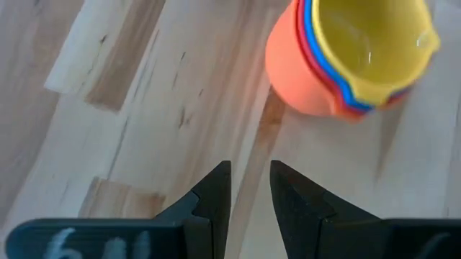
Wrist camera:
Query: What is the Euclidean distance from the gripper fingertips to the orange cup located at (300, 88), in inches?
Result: About 2.3 in
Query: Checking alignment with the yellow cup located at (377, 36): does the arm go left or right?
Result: Right
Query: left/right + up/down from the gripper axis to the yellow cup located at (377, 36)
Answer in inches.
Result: Right 3.3 in, then up 2.5 in
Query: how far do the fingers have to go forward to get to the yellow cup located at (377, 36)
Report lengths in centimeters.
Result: About 6.5 cm
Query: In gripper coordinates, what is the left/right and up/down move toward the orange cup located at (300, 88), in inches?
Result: Right 1.1 in, then up 1.3 in
